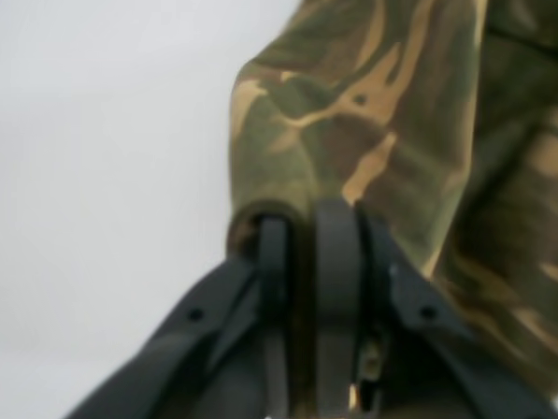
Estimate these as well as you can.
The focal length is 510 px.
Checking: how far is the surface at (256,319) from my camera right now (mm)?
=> About 89mm.
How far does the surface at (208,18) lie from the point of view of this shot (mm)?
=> Roughly 280mm from the viewpoint.
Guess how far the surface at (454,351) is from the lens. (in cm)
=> I'd estimate 7.3cm.
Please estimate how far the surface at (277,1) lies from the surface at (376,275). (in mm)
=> That's roughly 215mm.
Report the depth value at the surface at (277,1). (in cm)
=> 27.3cm or so.
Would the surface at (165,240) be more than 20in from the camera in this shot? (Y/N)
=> N
